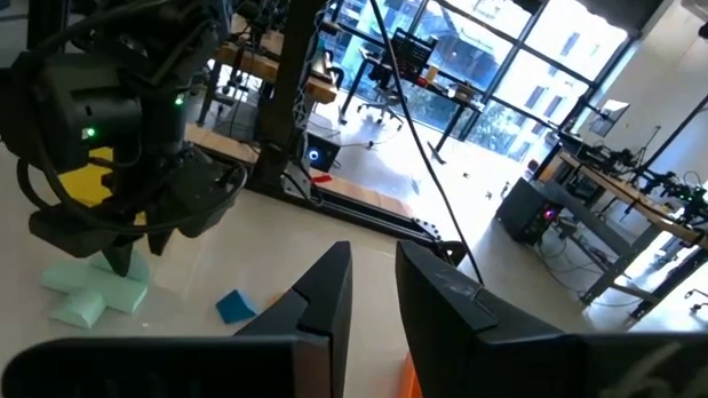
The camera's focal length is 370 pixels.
Tell me the distance between the camera and the point at column 583, row 205. A rough figure will do. Answer in a sentence.
Answer: It's roughly 334 cm from the lens.
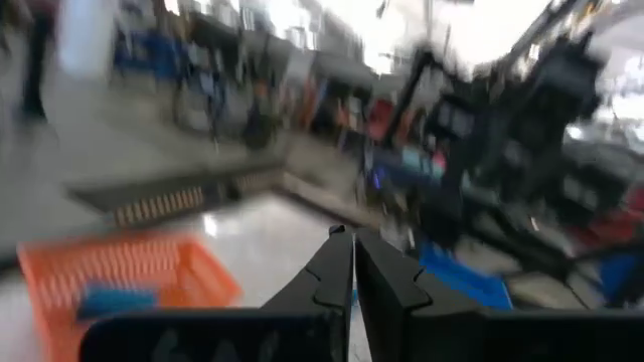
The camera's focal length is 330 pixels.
Tell me the distance between the camera and the point at column 510, row 322. A rough figure will do. Answer in a sentence.
Answer: It's roughly 3 cm from the lens.
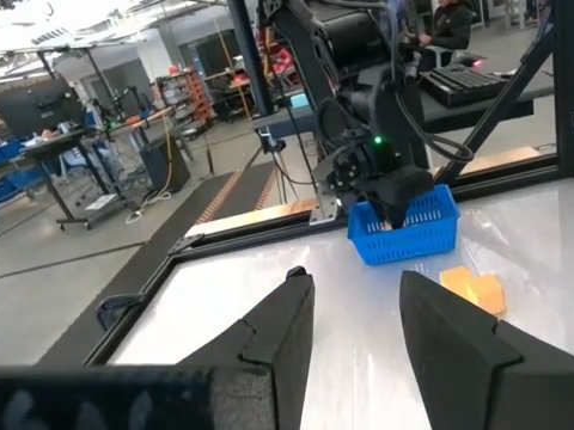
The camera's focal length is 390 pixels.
Tell me the distance between the camera and the point at column 134, row 55. A rough figure will do. Answer in a sentence.
Answer: It's roughly 470 cm from the lens.
